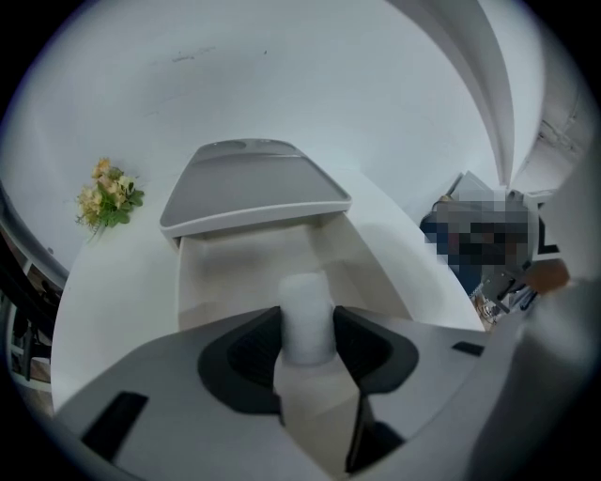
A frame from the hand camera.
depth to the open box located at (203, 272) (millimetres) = 133
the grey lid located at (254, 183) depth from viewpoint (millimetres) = 147
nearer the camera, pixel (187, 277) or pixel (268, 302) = pixel (187, 277)
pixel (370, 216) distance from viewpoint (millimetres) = 286
